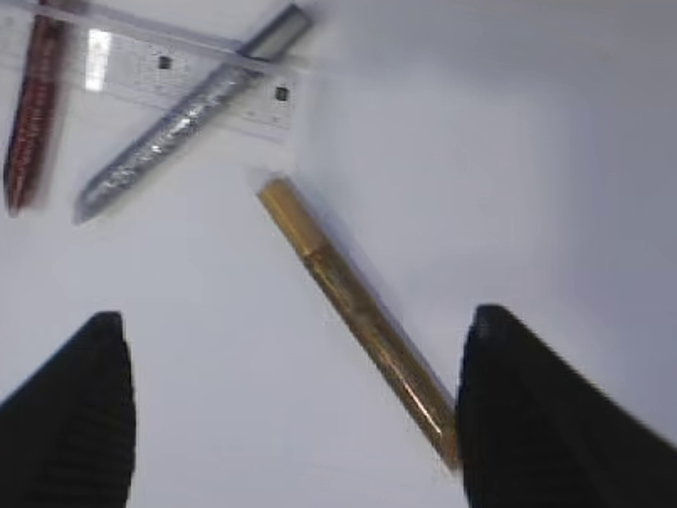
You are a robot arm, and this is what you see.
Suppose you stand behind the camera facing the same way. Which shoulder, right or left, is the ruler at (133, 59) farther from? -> right
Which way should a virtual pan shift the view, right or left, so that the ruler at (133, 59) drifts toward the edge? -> right
